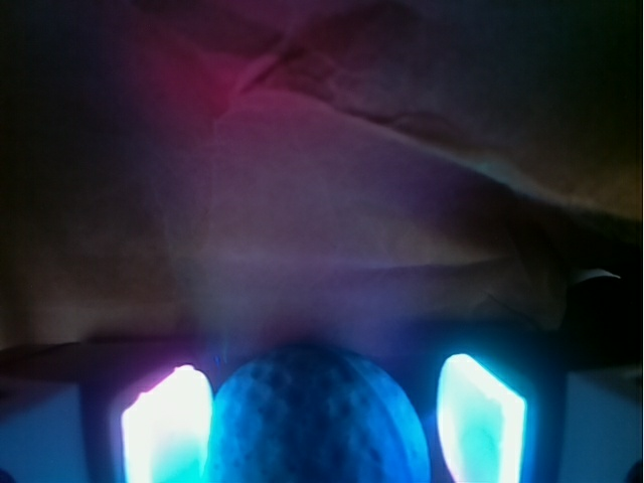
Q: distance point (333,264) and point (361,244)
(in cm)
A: 1.0 centimeters.
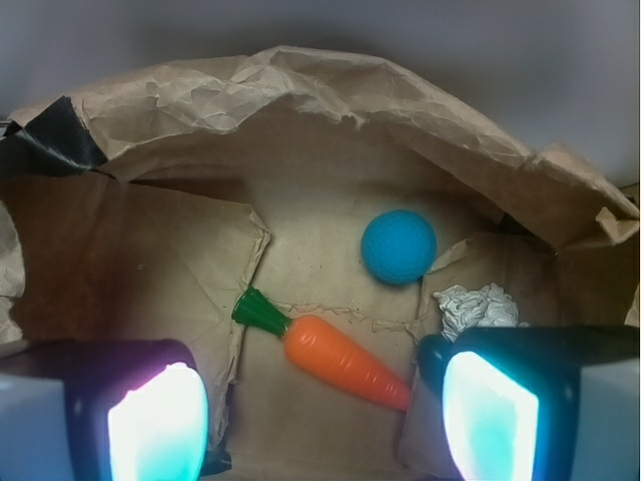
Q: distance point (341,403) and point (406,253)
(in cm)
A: 9.5 centimeters.
